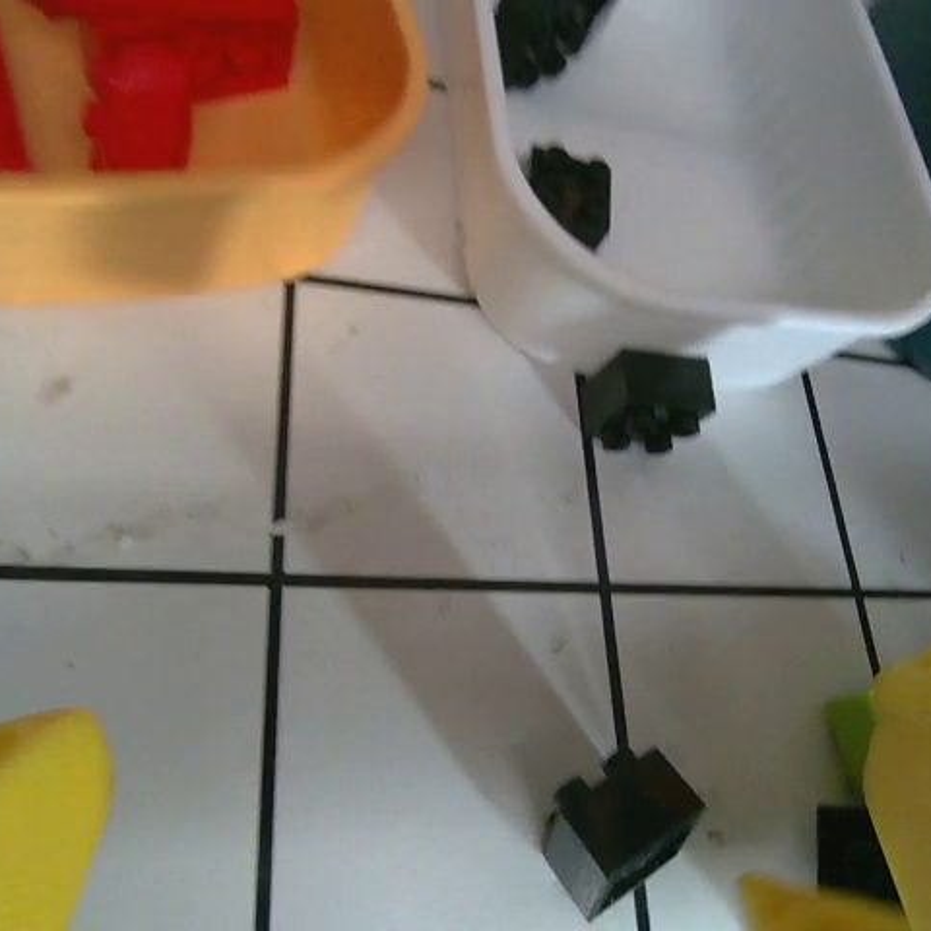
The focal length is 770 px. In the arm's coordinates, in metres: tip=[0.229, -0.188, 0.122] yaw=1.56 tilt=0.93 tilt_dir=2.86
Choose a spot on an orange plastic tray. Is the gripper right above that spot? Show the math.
Orange plastic tray: pixel (270, 194)
Going straight down, the gripper lands at: (328, 779)
Offset right in the image ≈ -0.034 m
Offset up in the image ≈ 0.127 m
Image right, in the arm's axes = (cos(yaw), sin(yaw)) = (cos(1.56), sin(1.56)) = (0.011, 1.000)
Image up, in the arm's axes = (-sin(yaw), cos(yaw)) = (-1.000, 0.011)
Move = offset right × image right + offset up × image up = -0.034 × (0.011, 1.000) + 0.127 × (-1.000, 0.011) = (-0.127, -0.033) m
Target = tip + move = (0.229, -0.188) + (-0.127, -0.033) = (0.102, -0.221) m
Length of the move = √((-0.127)² + (-0.033)²) = 0.131 m
Lined up (within 0.02 m)? 0.131 ≥ 0.02, so no
